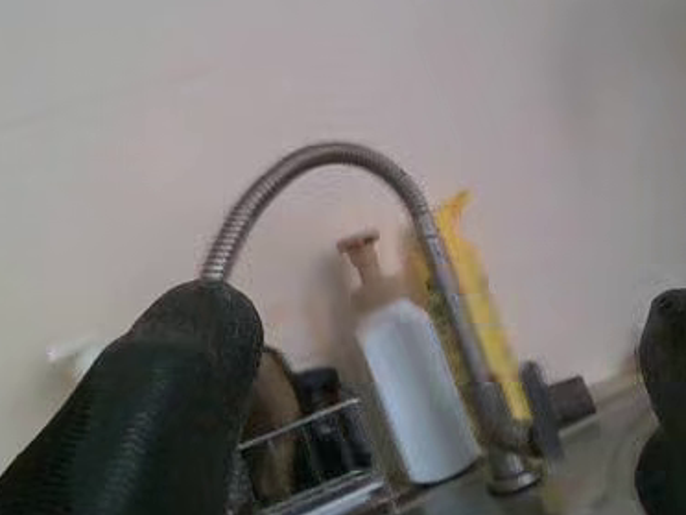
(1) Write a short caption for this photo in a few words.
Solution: Flexible faucet beside a pump bottle
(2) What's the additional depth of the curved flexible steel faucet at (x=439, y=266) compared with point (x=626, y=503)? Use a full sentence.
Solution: The camera's distance to the curved flexible steel faucet at (x=439, y=266) is greater than its distance to point (x=626, y=503) by 2.8 in.
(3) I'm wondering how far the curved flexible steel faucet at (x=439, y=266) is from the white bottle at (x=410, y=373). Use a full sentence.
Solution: Going straight from the white bottle at (x=410, y=373) to the curved flexible steel faucet at (x=439, y=266) covers 3.5 in.
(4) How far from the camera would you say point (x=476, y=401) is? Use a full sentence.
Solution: From where the picture was taken, point (x=476, y=401) is about 20.2 in away.
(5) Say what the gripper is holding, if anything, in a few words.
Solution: nothing visible
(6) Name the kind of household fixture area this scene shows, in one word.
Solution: sink
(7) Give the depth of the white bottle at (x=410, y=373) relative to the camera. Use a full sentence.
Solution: From where the picture was taken, the white bottle at (x=410, y=373) is about 21.5 in away.
